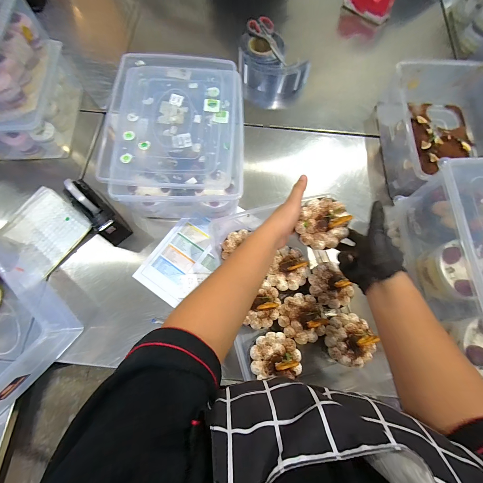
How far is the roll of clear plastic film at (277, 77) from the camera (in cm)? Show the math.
Edge pixels: (238, 49), (306, 80)
Real span ≈ 24.7 cm
Span in the image = √((306 − 238)² + (80 − 49)²) = 75 px
Focal length ≈ 240 px
Distance = focal length × real span / span in the image = 240 × 24.7 / 75 = 79.0 cm
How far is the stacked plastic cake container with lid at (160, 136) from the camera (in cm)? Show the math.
Edge pixels: (172, 54), (172, 219)
Real span ≈ 42.0 cm
Span in the image = 219 − 54 = 165 px
Distance = focal length × real span / span in the image = 240 × 42.0 / 165 = 61.1 cm
